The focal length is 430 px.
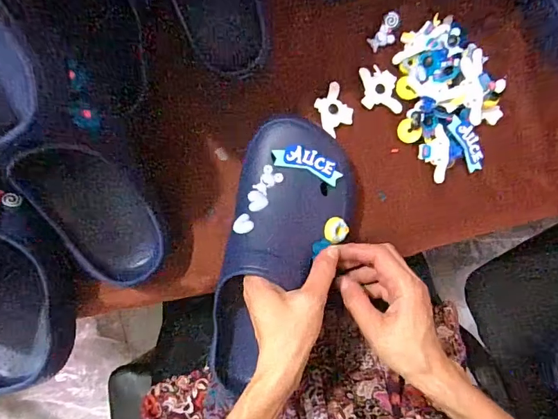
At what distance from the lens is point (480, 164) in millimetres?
454

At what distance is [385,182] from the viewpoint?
467 millimetres

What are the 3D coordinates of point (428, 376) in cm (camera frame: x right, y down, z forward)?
(12.3, 13.8, 34.1)

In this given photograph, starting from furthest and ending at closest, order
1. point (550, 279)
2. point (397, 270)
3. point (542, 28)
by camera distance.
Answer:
point (550, 279) → point (542, 28) → point (397, 270)

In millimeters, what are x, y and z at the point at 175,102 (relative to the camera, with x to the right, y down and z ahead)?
(-98, -100, 426)

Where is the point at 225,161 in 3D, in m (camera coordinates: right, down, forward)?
(-0.055, -0.049, 0.465)

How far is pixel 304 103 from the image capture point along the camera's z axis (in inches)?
18.66

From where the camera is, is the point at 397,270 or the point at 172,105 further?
the point at 172,105

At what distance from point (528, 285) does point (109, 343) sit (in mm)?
900

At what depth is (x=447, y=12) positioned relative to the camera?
474mm

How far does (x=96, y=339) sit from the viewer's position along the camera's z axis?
1.008 m

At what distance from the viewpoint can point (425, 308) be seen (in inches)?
14.05

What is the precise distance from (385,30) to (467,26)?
9.3cm

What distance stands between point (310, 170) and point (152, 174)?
0.151 meters

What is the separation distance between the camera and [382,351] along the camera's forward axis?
13.97 inches

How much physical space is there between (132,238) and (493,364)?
0.573m

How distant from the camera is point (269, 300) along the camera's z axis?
0.351 m

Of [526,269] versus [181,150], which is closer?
[181,150]

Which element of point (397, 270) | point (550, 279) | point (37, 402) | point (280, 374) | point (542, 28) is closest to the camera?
point (280, 374)

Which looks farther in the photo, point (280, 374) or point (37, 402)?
point (37, 402)

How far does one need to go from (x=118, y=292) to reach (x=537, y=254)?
0.617 m

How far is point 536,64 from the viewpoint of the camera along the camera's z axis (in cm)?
47.5

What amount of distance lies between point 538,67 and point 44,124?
49.0 centimetres
